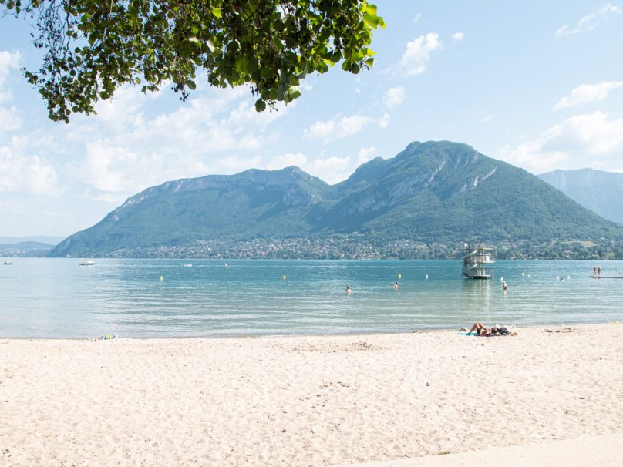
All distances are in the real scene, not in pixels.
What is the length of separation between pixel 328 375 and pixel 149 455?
5.77 m

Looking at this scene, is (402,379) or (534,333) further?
(534,333)

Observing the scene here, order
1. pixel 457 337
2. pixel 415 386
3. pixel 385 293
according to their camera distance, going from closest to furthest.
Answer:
pixel 415 386 → pixel 457 337 → pixel 385 293

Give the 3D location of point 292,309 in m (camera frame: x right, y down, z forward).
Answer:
(-1.64, 6.46, 40.14)

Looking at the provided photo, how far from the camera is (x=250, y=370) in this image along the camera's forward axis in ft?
44.2

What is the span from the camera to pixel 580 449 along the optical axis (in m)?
6.47

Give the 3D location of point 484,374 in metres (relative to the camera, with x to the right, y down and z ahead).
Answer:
(4.58, 3.74, 12.78)

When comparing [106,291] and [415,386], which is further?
[106,291]

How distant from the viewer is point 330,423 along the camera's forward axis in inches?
356

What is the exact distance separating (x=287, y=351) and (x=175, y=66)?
1350 centimetres

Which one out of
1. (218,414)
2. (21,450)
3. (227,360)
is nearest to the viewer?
(21,450)

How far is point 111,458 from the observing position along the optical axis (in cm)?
762

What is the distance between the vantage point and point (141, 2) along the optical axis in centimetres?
538

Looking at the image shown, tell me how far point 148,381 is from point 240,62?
33.8 ft

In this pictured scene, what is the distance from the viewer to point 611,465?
5.71 metres

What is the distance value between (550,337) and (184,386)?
16.6 metres

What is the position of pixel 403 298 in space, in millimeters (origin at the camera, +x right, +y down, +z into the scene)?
(9631, 6855, 50133)

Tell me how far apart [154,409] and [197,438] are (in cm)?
187

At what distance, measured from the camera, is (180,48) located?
14.8 feet

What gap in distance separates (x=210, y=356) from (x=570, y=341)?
565 inches

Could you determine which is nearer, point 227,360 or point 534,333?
point 227,360

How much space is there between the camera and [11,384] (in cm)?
1121

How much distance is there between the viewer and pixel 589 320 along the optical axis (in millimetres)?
33815
